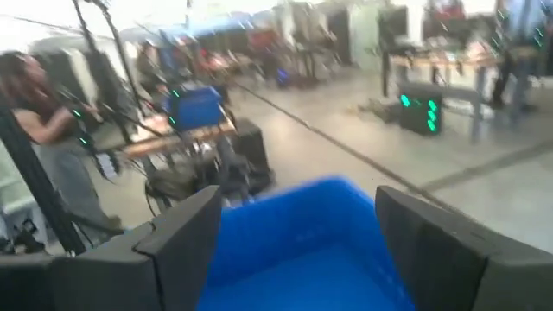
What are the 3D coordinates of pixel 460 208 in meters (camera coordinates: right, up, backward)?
(1.383, -0.409, -2.072)

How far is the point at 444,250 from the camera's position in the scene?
0.07 meters

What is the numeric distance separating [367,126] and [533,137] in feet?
5.88

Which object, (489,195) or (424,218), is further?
(489,195)

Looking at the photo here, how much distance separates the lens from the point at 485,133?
302.6cm

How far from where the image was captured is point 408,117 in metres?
3.63

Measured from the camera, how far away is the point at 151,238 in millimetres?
65

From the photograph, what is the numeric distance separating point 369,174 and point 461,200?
32.56 inches

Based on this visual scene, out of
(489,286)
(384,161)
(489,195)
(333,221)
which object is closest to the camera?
(489,286)

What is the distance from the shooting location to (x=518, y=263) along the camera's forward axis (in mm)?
55

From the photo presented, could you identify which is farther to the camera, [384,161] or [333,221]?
[384,161]

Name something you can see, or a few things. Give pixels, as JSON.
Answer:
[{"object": "bin", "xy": [301, 250]}]

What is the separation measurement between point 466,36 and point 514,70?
2.178 ft

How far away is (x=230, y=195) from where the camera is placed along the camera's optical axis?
31.06 inches

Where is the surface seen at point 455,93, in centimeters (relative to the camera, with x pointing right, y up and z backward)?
(198.2, 66.3, -304.1)

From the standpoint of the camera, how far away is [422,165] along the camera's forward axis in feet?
9.03

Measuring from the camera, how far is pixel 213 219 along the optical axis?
0.307 ft

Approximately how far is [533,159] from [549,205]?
0.77 meters
